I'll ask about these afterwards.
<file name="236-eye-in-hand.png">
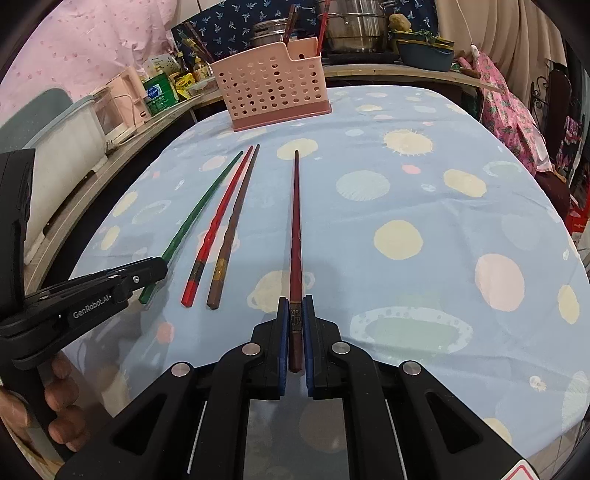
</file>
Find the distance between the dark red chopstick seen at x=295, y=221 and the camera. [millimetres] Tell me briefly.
Roughly 179mm.
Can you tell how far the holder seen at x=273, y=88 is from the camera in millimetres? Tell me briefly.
311mm.
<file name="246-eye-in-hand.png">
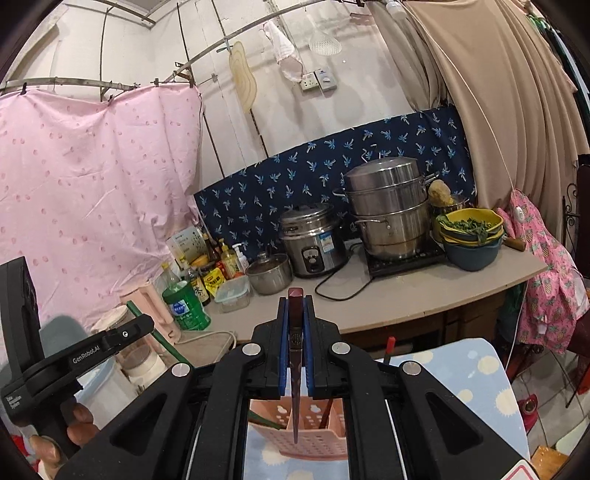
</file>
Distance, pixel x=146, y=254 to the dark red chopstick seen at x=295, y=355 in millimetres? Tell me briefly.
About 965mm.
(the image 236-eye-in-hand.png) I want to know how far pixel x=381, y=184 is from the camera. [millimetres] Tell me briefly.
Somewhere near 192mm.
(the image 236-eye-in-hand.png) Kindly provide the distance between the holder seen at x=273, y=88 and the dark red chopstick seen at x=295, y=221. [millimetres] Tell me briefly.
280mm
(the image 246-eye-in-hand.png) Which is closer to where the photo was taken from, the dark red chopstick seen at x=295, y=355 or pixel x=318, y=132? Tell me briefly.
Closer: the dark red chopstick seen at x=295, y=355
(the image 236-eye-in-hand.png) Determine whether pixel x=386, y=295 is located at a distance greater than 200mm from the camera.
nope
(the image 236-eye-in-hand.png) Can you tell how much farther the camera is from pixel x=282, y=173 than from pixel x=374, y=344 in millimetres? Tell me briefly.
126mm behind.
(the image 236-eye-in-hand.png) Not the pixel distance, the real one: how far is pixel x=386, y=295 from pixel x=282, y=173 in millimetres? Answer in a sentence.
It's about 170mm.
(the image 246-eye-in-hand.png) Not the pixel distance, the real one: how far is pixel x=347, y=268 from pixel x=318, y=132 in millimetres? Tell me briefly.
685mm
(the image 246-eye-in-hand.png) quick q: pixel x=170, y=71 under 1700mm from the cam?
yep
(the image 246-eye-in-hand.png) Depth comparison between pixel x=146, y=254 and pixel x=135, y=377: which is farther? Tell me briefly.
Pixel x=146, y=254, by depth.
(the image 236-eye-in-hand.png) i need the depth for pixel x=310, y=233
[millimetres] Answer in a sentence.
Its depth is about 173mm.
